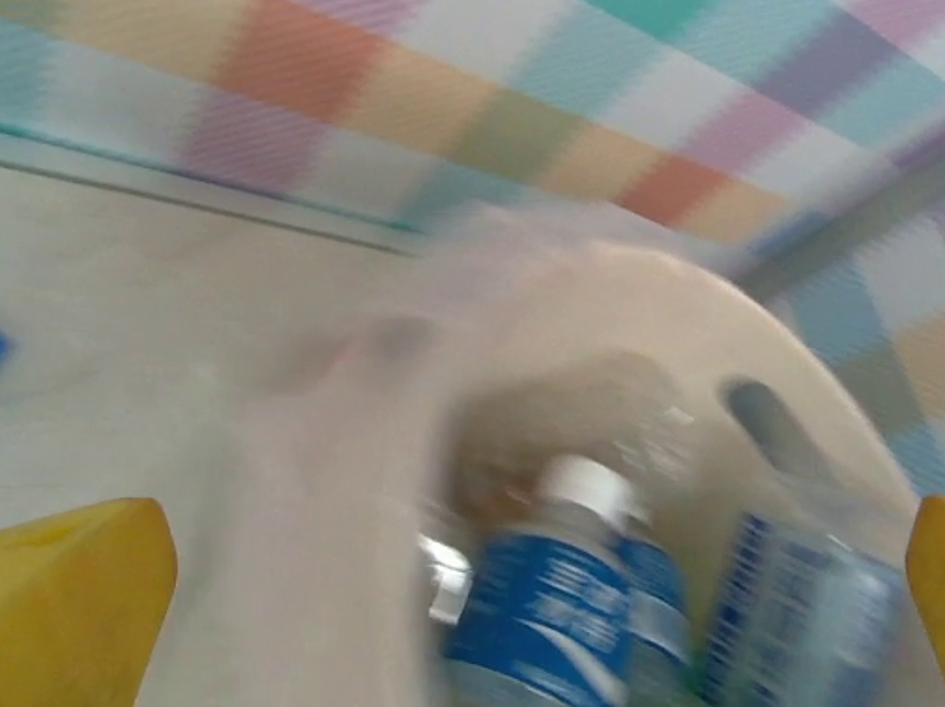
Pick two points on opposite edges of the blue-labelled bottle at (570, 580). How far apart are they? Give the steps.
Real size ≈ 5.5 cm
Edges: (474, 580), (631, 580)
Apparent size = 631 - 474 = 157 px
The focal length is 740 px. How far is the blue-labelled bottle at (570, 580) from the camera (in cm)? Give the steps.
Depth = focal length * real size / apparent size = 740 * 5.5 / 157 = 25.9 cm
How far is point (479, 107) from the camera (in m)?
0.544
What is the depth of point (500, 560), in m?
0.255
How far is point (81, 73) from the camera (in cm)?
45.5
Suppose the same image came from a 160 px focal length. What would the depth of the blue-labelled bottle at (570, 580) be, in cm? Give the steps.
Depth = focal length * real size / apparent size = 160 * 5.5 / 157 = 5.6 cm
